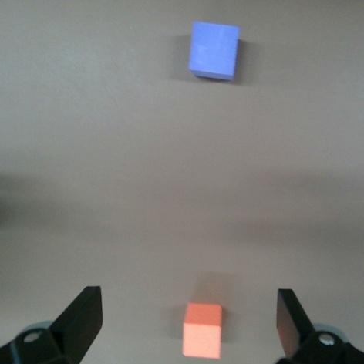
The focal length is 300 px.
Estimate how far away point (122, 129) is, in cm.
47.5
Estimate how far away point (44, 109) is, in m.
0.473
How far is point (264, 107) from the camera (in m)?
0.459
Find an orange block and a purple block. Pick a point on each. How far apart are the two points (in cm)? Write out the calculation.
Orange block: at (202, 341), depth ≈ 49.6 cm
Purple block: at (214, 50), depth ≈ 38.8 cm
Difference across the image ≈ 43.7 cm
Depth difference = 49.6 − 38.8 = 10.8 cm
Total distance = √(difference across the image² + depth difference²) = √(43.7² + 10.8²) = 45.0 cm
